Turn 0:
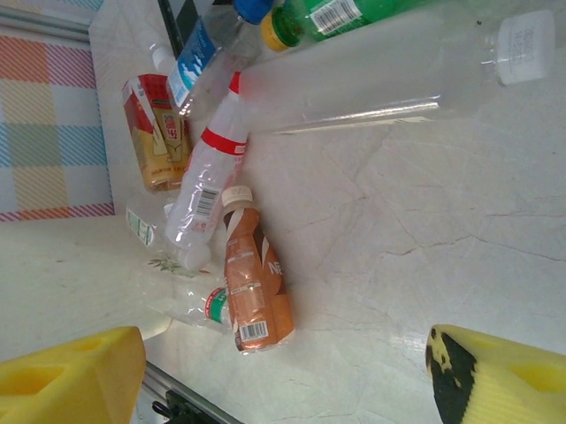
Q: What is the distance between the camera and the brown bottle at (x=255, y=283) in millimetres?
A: 322 millimetres
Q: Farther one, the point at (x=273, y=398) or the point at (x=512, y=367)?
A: The point at (x=273, y=398)
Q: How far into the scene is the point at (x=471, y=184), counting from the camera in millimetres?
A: 218 millimetres
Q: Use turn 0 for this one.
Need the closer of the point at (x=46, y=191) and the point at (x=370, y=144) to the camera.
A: The point at (x=370, y=144)
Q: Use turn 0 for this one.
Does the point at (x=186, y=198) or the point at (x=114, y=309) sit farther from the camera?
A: The point at (x=114, y=309)
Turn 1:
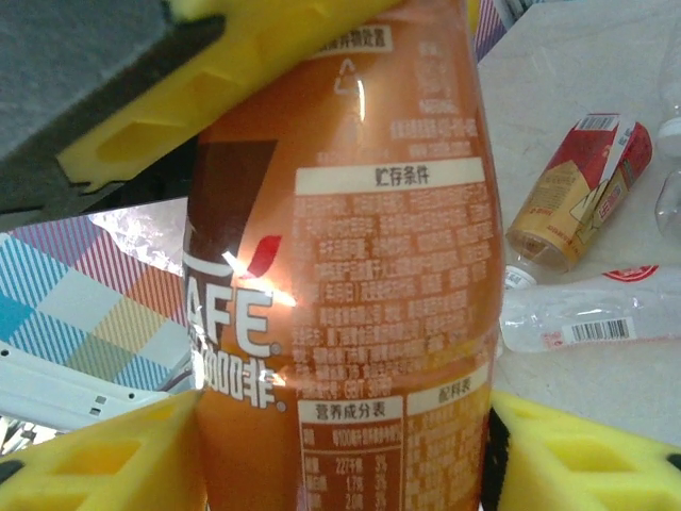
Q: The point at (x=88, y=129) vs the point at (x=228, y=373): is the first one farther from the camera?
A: No
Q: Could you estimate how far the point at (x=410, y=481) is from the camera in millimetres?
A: 69 millimetres
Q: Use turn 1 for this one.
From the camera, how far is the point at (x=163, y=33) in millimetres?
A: 35 millimetres
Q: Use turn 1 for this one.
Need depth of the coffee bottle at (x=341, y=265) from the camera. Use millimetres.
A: 63 millimetres
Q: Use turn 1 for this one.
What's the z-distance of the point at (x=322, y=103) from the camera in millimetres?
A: 61 millimetres
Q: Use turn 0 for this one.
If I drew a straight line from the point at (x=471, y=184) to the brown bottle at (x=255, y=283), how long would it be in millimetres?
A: 196 millimetres
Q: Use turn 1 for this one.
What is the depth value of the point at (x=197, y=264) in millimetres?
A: 72 millimetres
